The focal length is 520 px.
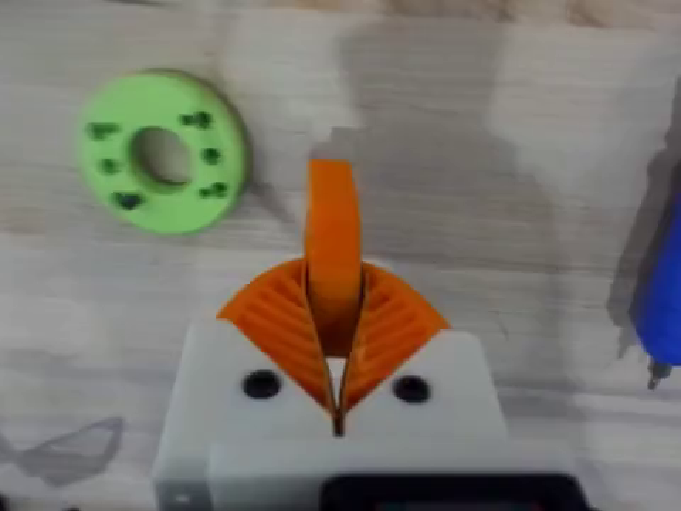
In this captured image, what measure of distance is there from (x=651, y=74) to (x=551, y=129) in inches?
2.14

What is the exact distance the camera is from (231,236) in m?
0.317

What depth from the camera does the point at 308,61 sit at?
0.270m

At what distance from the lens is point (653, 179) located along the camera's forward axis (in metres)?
0.297

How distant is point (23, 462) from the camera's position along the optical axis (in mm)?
412

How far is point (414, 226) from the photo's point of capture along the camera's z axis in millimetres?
312

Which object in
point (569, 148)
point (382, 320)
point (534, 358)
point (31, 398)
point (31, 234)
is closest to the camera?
point (382, 320)

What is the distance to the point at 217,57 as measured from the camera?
27.0 cm

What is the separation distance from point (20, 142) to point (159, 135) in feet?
0.273

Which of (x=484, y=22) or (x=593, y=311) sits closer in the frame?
(x=484, y=22)

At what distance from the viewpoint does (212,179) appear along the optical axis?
28.0 centimetres

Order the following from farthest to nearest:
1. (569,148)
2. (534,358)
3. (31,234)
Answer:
1. (534,358)
2. (31,234)
3. (569,148)

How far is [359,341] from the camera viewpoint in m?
0.167

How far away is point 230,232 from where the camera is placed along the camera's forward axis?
0.316 m

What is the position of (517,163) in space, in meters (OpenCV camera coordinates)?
(0.099, -0.051, 0.294)

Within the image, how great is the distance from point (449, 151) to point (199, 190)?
0.140 meters

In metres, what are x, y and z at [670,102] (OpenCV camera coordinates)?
(0.174, -0.081, 0.278)

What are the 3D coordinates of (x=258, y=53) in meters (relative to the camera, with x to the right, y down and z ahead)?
(-0.043, -0.106, 0.268)

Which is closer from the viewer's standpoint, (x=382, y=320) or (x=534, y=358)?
(x=382, y=320)

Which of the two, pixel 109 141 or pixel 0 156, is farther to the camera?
pixel 0 156

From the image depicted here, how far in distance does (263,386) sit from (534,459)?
6.9 cm

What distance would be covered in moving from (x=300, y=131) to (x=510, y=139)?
116 millimetres

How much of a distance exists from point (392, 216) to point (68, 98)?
0.194m
